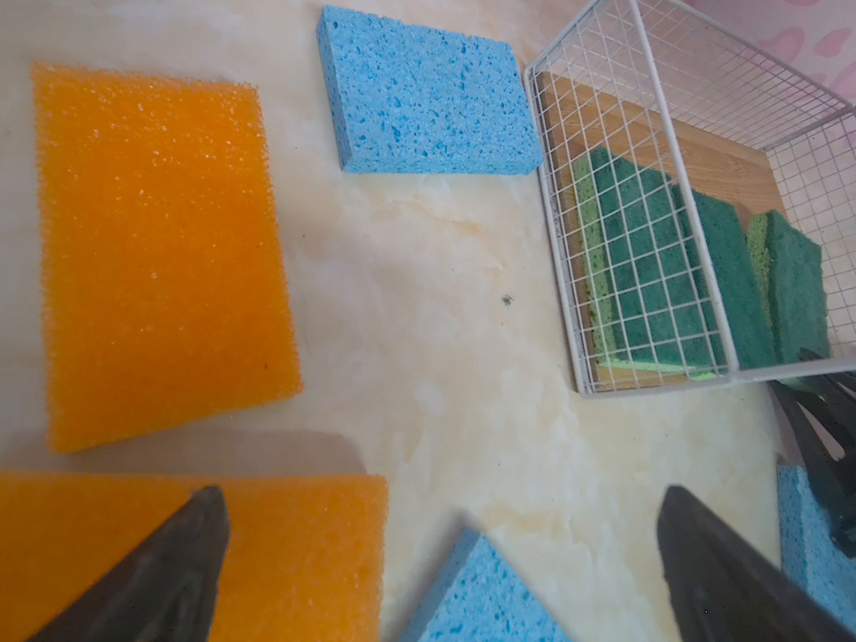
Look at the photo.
Q1. Relative to the TCP, is the green sponge located at <785, 255> off to the right?
A1. Yes.

Q2. In which direction and by how much should the end effector translate sideways to align with the orange sponge located at <168, 333>? No need to be exact.
A2. 8 cm to the left.

Q3. how far ahead of the gripper tips is the green sponge located at <785, 255> along its axis
No need to be exact.
A3. About 24 cm.

Q4. sideways + vertical offset from gripper axis to the blue sponge located at <430, 111>
No need to be exact.
A4. 0 cm to the left and 5 cm up.

